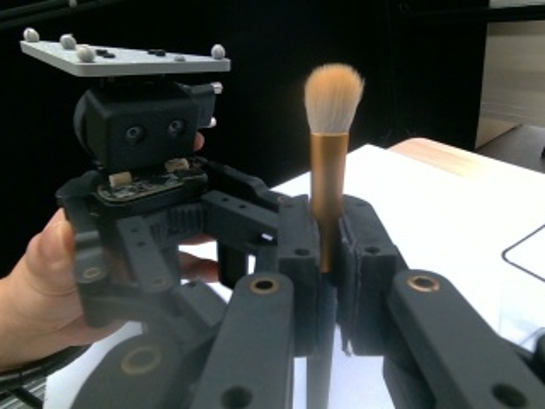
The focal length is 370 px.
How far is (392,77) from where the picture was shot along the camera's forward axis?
139.7cm

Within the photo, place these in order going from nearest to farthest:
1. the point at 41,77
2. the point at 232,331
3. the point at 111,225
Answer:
the point at 232,331 → the point at 111,225 → the point at 41,77

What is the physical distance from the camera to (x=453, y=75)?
1190 mm

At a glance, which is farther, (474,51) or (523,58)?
(523,58)

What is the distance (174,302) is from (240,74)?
1129mm

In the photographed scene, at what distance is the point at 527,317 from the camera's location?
0.664 feet

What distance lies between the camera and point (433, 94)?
1.297 m

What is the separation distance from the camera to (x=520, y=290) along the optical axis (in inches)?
7.81

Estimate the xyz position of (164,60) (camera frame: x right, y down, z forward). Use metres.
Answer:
(-0.049, -0.066, 0.171)

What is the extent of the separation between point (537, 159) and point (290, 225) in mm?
1930

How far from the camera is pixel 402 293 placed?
0.215 feet

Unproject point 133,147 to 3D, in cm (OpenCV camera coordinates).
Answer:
(-6.2, -2.6, 16.9)

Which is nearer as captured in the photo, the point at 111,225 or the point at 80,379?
the point at 111,225

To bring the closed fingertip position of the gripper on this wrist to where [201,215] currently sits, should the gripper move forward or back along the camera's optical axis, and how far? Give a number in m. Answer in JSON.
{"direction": "forward", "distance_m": 0.065}

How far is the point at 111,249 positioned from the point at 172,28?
1.045m

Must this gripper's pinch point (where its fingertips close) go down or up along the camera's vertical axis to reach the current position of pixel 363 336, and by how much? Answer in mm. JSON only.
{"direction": "down", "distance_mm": 22}

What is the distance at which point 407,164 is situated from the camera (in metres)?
0.521

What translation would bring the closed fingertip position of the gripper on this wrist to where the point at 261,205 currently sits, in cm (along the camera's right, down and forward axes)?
(-2.0, -0.6, 6.8)

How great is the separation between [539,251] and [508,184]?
11.01 inches

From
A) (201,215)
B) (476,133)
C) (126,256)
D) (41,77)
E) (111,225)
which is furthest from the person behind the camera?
(476,133)

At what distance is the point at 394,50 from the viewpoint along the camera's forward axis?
1.337 metres

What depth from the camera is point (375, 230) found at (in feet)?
0.279

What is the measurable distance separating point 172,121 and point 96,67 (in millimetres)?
39

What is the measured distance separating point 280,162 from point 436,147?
30.98 inches

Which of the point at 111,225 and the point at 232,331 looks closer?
the point at 232,331

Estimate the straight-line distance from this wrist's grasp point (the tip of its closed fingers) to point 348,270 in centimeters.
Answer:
3.1

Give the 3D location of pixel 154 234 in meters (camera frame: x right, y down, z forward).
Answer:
(-0.051, 0.013, 0.164)
